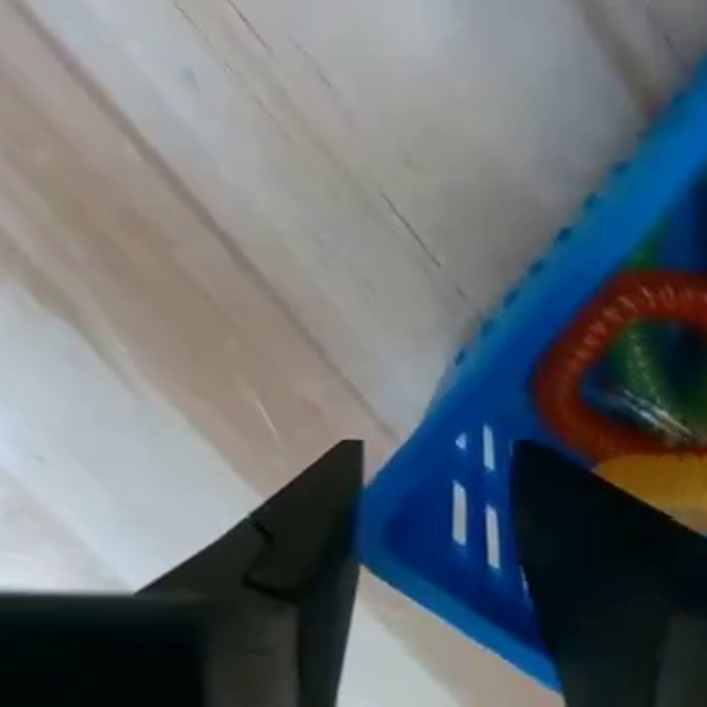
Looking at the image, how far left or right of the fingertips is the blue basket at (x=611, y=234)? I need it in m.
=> right by 0.018 m
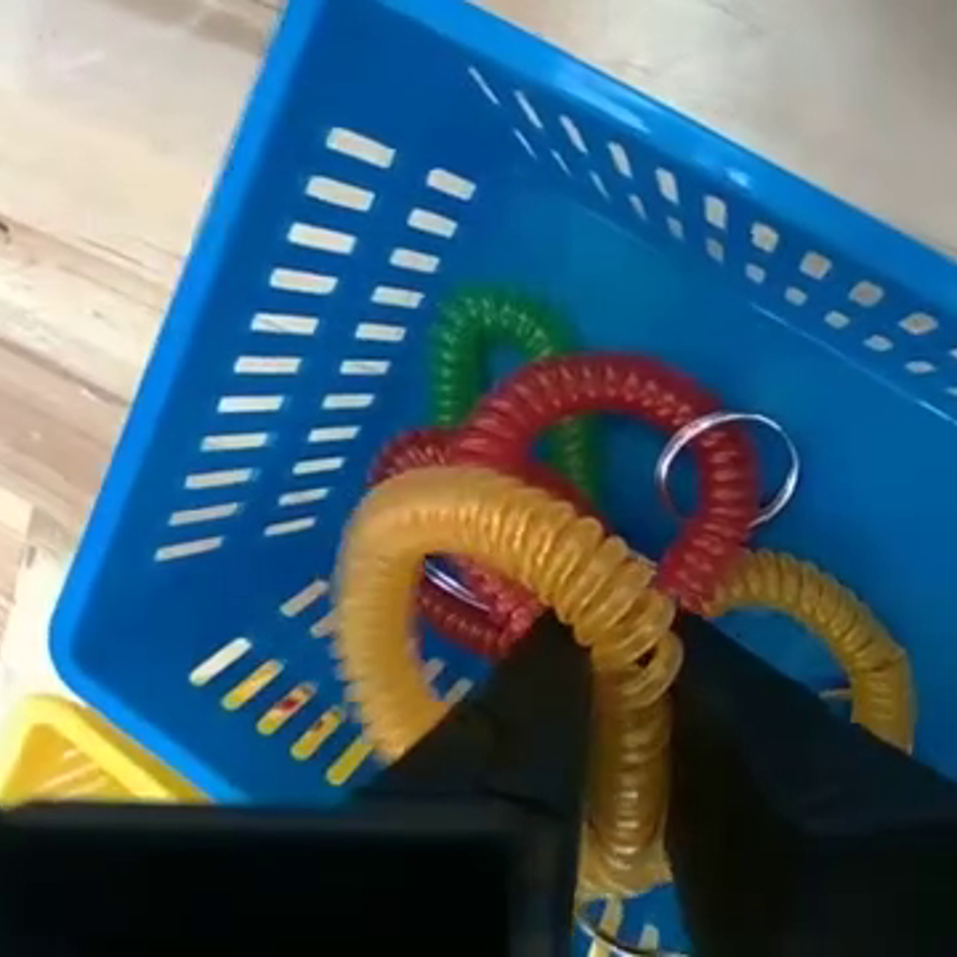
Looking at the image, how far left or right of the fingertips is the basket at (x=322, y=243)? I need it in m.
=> left by 0.041 m
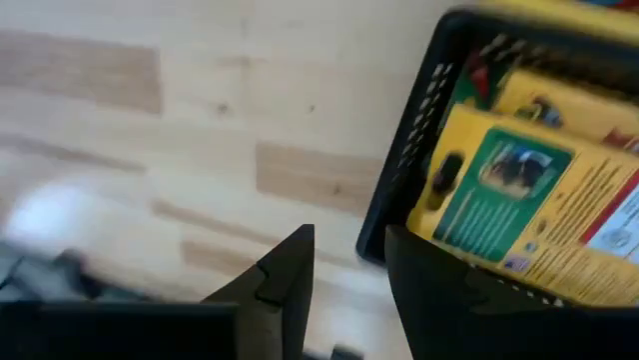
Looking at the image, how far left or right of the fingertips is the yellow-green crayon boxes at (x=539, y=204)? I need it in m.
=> right by 0.082 m
